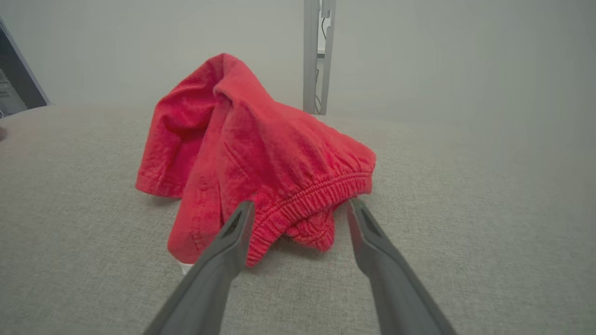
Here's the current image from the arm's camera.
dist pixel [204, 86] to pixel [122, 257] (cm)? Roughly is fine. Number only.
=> 14
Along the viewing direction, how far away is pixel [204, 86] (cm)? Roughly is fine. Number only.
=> 19
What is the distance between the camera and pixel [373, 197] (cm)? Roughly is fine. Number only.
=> 20
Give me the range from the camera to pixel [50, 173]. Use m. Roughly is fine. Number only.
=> 0.23
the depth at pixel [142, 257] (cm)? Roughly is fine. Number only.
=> 16
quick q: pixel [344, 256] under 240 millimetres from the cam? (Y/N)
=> Y
